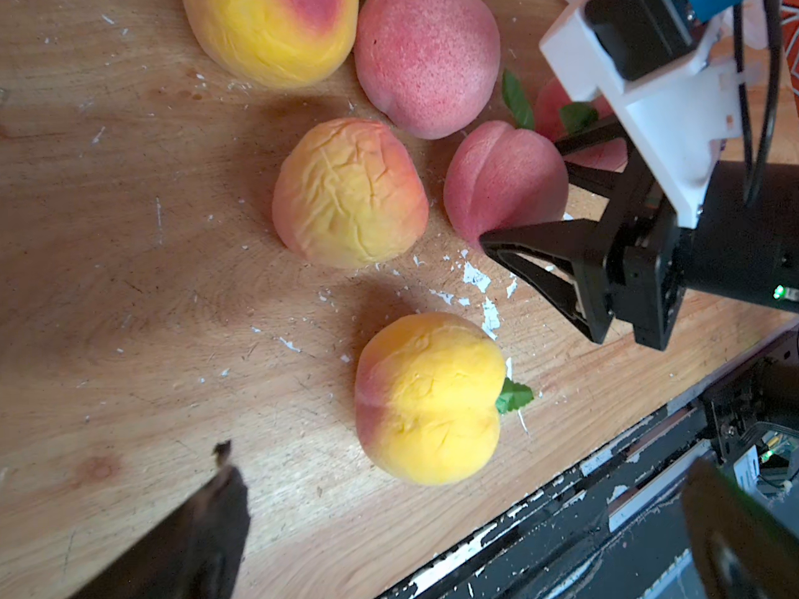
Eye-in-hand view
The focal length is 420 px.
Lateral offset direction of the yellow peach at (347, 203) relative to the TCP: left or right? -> I'm going with left.
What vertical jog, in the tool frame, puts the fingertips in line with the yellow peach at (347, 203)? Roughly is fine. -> You'd move 1 in up.
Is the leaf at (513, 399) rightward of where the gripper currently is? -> Yes
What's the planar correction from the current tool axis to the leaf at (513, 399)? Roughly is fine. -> You'd move 1 in right and 3 in down.
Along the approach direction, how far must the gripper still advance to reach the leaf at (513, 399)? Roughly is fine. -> The leaf at (513, 399) is 4 in ahead.
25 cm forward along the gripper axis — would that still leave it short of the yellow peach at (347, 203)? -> No
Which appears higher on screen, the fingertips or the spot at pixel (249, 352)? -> In the photo, the spot at pixel (249, 352) appears higher than the fingertips.
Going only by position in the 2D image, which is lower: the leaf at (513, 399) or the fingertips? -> In the 2D image, the fingertips appear lower than the leaf at (513, 399).
